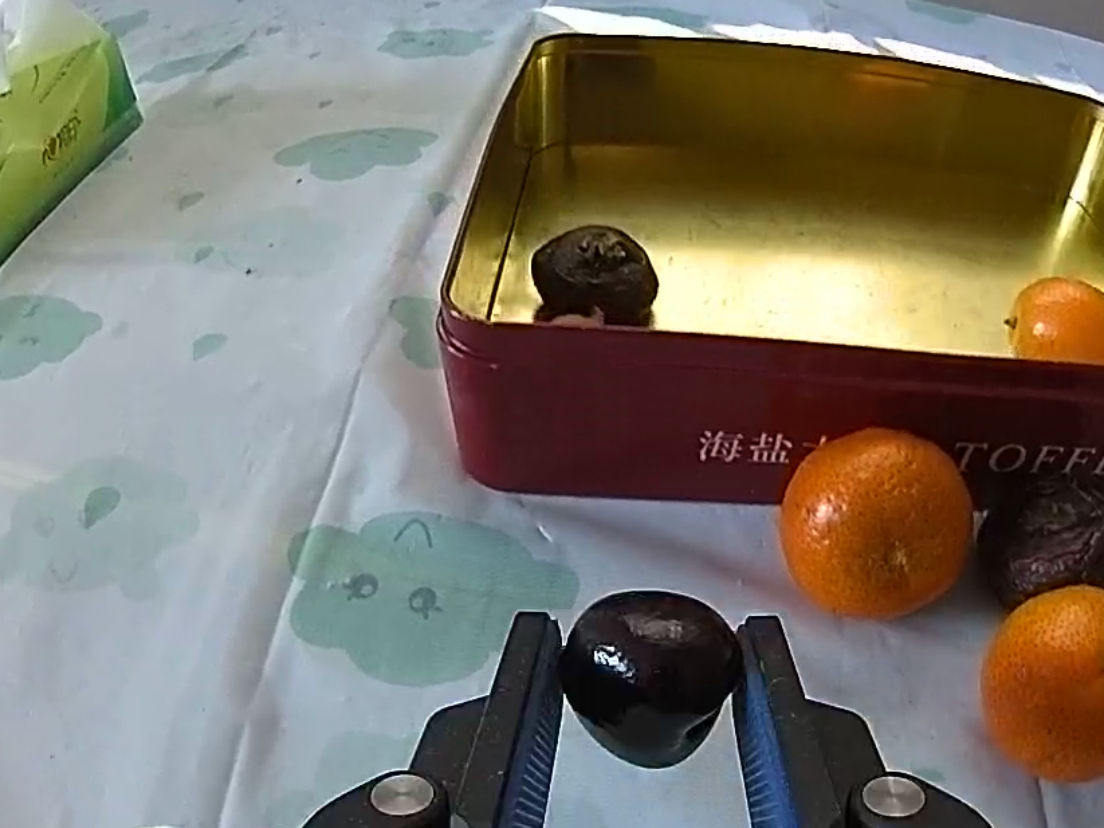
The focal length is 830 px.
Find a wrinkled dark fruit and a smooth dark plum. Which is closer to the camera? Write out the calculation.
Wrinkled dark fruit: pixel (593, 278), depth ~ 22.9 cm
Smooth dark plum: pixel (649, 670), depth ~ 10.5 cm
Comparison: 10.5 < 22.9
Closer: smooth dark plum
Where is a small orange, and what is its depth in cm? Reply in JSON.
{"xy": [1072, 325], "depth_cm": 21.3}
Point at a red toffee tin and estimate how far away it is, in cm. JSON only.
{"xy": [639, 414], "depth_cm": 17.9}
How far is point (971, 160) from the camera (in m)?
0.314
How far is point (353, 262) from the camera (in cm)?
26.1
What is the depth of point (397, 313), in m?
0.244
